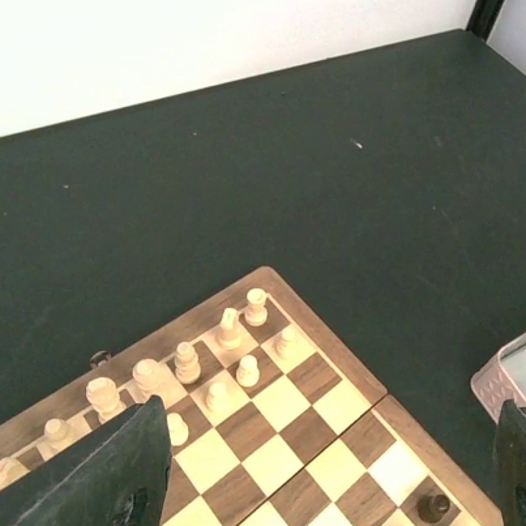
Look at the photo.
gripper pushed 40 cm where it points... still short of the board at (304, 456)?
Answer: No.
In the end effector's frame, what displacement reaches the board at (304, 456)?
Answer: It's 2.1 cm to the left, 19.5 cm down and 17.6 cm forward in the gripper's frame.
